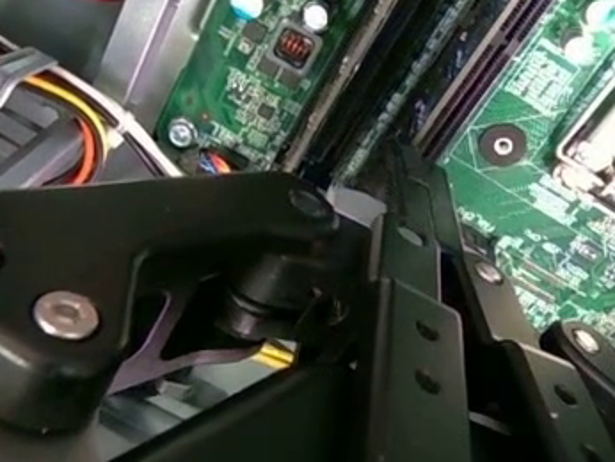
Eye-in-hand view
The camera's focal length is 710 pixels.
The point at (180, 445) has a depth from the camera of 70 millimeters.
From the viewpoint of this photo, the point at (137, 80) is 195 millimeters away.
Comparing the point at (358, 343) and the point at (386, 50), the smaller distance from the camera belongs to the point at (358, 343).
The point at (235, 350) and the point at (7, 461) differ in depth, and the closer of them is the point at (7, 461).
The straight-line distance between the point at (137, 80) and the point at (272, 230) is 106 millimeters.
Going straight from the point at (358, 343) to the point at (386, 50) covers 92 millimeters.
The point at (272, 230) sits 107 millimeters from the camera.
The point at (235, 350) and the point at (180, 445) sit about 46 millimeters from each other.
